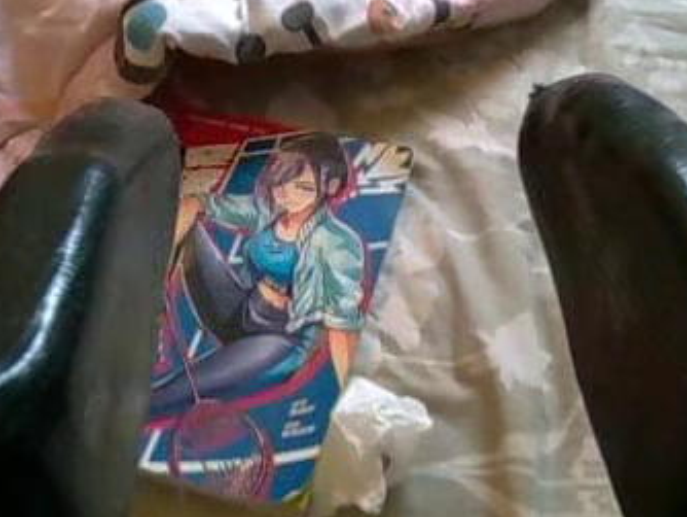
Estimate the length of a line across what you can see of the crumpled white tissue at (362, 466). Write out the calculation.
Physical size ~ 3.2 cm
Endpoints: (323, 450), (397, 480)
Size in pixels = sqrt((397 - 323)**2 + (480 - 450)**2) = 80 px
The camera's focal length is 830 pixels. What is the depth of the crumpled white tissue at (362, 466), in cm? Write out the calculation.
Depth = focal length * physical size / size in pixels = 830 * 3.2 / 80 = 33.2 cm
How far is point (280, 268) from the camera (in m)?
0.404
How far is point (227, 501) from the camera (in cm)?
34.7
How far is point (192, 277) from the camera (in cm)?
40.1
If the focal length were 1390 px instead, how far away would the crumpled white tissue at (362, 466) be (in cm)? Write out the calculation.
Depth = focal length * physical size / size in pixels = 1390 * 3.2 / 80 = 55.6 cm
